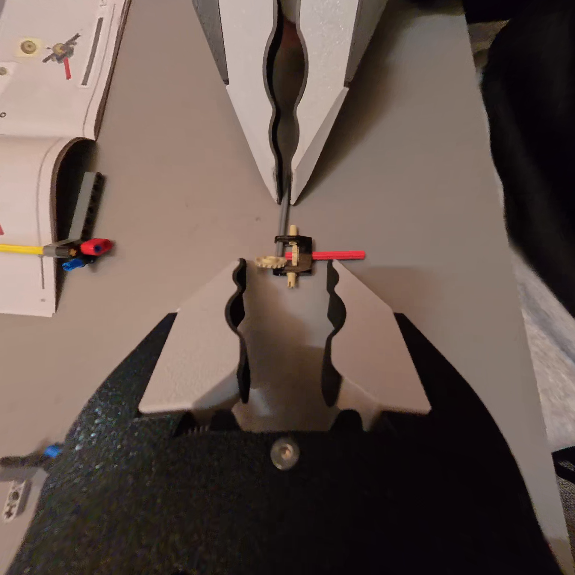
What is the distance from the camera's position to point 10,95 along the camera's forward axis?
18.0 centimetres

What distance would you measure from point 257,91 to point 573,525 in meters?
0.700

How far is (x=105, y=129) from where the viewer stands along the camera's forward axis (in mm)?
177

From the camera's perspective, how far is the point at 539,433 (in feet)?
0.432

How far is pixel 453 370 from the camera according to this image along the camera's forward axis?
0.236ft

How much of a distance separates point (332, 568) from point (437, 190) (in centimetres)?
18.8

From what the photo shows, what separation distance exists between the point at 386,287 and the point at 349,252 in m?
0.032

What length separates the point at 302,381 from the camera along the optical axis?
0.464 feet

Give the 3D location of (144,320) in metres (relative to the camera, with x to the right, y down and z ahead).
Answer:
(-0.089, 0.021, 0.151)

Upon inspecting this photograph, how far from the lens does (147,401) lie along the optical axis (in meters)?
0.063

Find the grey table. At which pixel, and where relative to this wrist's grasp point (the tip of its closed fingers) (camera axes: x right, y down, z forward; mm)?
(404,217), offset (77, -31, 5)

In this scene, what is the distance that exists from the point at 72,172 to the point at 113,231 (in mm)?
57

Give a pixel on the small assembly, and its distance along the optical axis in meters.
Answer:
(292,256), 0.147 meters

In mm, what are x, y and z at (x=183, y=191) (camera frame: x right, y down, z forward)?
(-72, -66, 167)

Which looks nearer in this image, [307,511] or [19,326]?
[307,511]

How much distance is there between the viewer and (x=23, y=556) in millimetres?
40

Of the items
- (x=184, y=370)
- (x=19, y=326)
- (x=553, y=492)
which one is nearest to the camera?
(x=184, y=370)

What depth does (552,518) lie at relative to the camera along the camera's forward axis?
12.4 centimetres

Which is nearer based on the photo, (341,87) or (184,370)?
(184,370)
